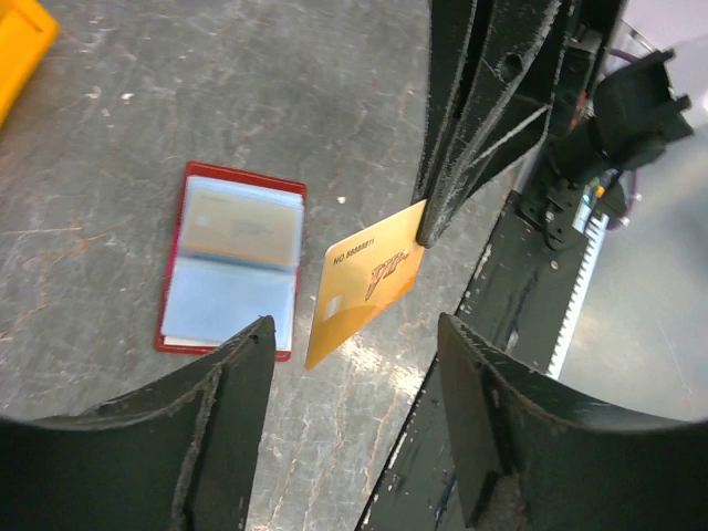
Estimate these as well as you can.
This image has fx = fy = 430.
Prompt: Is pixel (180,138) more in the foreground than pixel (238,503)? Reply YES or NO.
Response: NO

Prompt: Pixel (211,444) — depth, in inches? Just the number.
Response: 3.2

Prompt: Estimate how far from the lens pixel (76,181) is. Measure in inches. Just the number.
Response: 13.2

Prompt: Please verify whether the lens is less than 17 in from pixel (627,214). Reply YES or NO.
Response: NO

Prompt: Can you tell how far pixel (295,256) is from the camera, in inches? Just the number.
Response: 14.5

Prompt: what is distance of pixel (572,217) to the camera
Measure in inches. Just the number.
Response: 19.4

